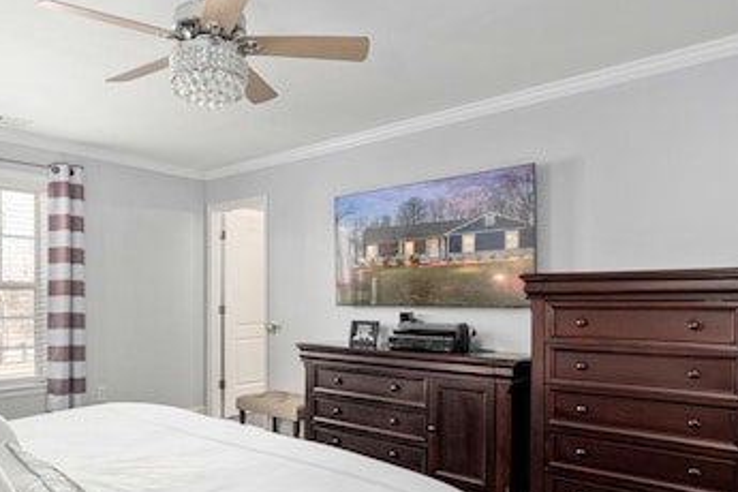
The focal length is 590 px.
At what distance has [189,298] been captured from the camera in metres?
5.30

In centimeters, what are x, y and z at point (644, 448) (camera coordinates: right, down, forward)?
(126, 96, 289)

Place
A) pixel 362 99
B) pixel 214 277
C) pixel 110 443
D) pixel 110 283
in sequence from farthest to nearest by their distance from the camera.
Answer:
1. pixel 214 277
2. pixel 110 283
3. pixel 362 99
4. pixel 110 443

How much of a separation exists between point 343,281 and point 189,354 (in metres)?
1.80

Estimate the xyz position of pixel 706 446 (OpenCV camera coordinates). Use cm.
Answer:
(145, 90, 276)

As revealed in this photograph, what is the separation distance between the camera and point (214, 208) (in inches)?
215

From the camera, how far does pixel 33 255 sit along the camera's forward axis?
4.21m

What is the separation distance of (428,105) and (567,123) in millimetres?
836

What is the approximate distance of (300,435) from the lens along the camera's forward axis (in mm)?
4444

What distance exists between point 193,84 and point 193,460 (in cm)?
133

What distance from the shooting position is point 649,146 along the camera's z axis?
3.49 m

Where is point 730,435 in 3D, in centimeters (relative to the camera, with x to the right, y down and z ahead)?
(152, 83, 273)

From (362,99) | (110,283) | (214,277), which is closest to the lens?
(362,99)

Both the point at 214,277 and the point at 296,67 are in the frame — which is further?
the point at 214,277

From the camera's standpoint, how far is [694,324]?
9.36 feet

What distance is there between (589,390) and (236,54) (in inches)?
89.8

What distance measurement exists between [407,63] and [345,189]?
1.51m

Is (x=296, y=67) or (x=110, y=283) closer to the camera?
(x=296, y=67)

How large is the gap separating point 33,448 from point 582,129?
3289mm

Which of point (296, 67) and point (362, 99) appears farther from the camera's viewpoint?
point (362, 99)

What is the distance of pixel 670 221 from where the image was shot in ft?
11.1

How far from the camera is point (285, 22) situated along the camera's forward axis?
8.87 feet

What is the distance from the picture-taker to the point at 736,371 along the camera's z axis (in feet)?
8.99
